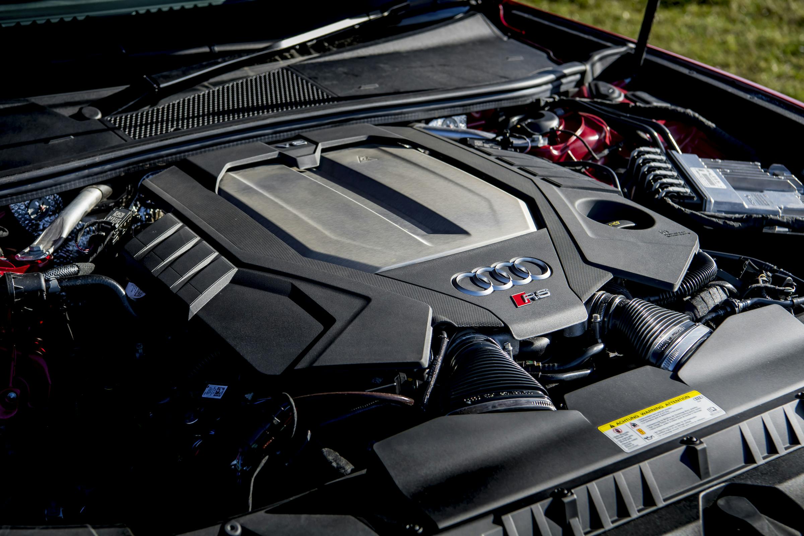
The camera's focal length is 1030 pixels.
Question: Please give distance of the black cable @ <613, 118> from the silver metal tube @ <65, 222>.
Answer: 0.90m

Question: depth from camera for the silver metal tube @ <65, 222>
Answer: 1.38m

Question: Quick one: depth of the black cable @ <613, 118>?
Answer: 1.73m

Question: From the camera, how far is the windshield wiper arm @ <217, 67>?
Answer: 1.63m

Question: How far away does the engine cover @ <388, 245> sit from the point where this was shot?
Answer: 1.28m

